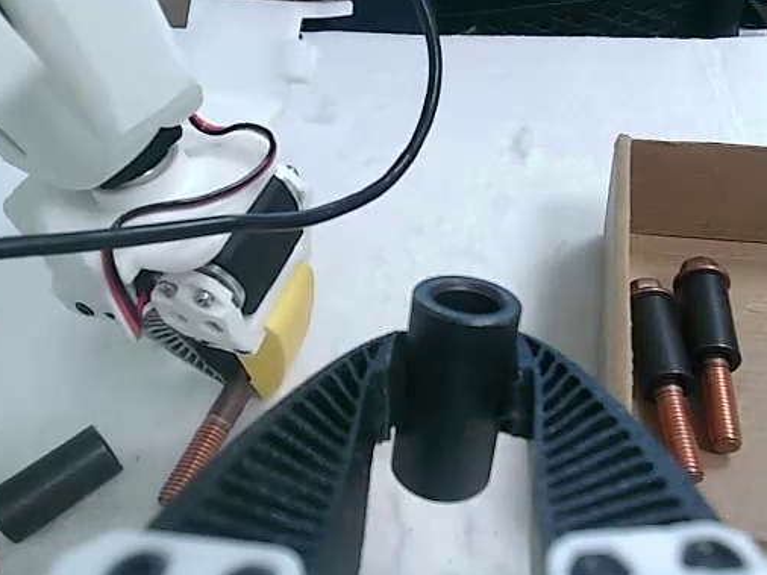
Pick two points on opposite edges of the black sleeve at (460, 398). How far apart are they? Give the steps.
Real span ≈ 4.5 cm
Edges: (460, 276), (460, 501)
Apparent span = 501 - 276 = 225 px
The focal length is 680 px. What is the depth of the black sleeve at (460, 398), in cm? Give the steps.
Depth = focal length * real span / apparent span = 680 * 4.5 / 225 = 13.6 cm
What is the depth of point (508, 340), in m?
0.125
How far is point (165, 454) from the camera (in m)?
0.236
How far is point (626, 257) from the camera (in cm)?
23.7
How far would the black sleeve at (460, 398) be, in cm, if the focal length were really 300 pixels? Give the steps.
Depth = focal length * real span / apparent span = 300 * 4.5 / 225 = 6.0 cm
